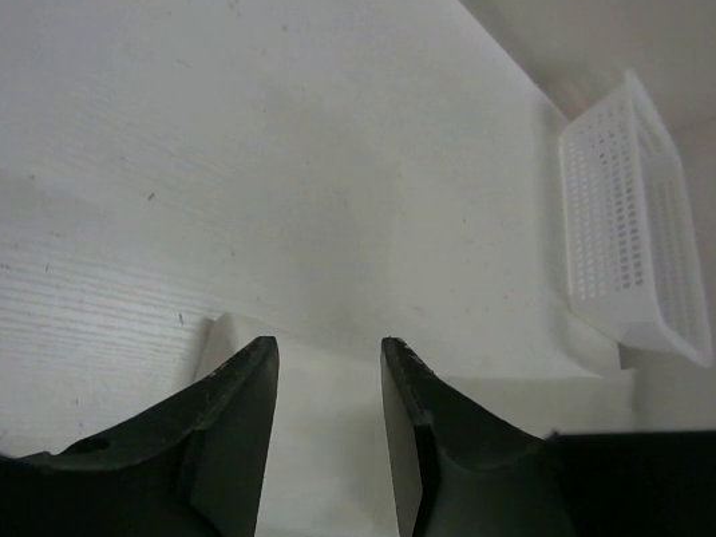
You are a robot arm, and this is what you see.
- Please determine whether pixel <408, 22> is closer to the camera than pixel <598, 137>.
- yes
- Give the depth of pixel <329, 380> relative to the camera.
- approx. 33.1 cm
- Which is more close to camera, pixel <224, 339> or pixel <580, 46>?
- pixel <224, 339>
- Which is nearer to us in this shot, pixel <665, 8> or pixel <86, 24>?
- pixel <86, 24>
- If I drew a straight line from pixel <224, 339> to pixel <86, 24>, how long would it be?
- approx. 17.3 cm
